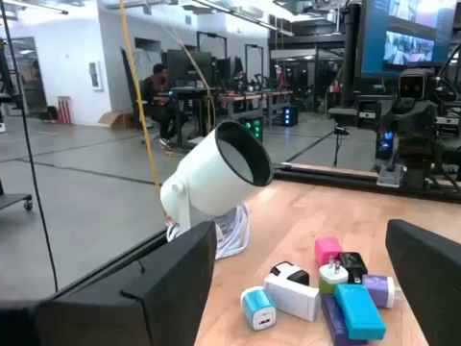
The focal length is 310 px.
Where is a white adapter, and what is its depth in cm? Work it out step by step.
Location: (295, 297)
Endpoints: (266, 289), (318, 306)
Apparent size = sqrt((318 - 266)**2 + (306 - 289)**2) = 55 px
True size ~ 6.4 cm
Depth = focal length * true size / apparent size = 310 * 6.4 / 55 = 36.1 cm
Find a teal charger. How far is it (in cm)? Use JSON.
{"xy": [366, 326], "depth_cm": 29.8}
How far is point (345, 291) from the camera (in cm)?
33.8
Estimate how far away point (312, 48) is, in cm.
574.8
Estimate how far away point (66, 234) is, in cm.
230.6
